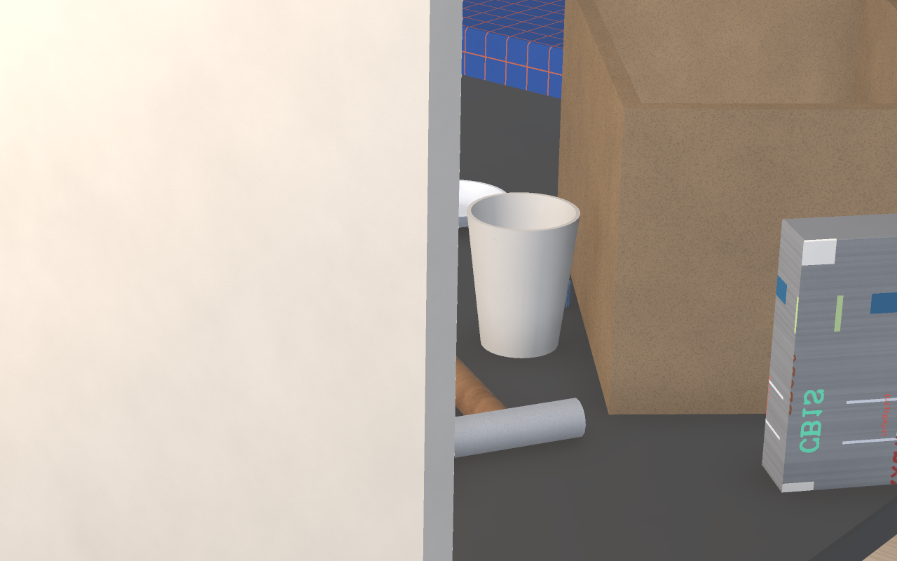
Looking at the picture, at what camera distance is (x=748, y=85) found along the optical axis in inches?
66.26

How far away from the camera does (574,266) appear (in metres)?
1.59

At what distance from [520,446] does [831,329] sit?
223 mm

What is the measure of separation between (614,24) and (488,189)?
19.9cm

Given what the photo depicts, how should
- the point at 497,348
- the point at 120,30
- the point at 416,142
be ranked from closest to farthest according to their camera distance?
the point at 416,142, the point at 120,30, the point at 497,348

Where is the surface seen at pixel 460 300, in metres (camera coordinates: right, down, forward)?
(0.009, 0.016, 1.571)

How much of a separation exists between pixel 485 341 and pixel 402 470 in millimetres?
623

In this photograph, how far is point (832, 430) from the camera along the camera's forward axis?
49.96 inches

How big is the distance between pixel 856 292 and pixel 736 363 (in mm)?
156

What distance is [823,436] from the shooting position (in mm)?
1269

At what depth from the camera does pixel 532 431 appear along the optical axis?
132.3 centimetres

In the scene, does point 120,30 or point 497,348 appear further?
point 497,348

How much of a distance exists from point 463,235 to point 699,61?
247mm

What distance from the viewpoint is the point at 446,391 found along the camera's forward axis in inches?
33.38

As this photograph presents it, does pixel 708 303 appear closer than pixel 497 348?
Yes

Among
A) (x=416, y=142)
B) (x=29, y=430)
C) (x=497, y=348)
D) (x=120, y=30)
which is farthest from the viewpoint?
(x=497, y=348)

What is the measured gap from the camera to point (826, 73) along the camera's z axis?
1682 mm

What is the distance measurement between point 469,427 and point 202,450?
1.268ft

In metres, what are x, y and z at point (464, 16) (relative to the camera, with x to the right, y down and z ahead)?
(0.021, -0.351, 2.663)

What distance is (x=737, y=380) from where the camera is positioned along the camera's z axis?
1378 millimetres

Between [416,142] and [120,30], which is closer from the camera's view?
[416,142]

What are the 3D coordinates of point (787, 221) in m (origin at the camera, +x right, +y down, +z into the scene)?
(0.211, -0.036, 1.245)

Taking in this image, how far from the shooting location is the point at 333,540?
901mm
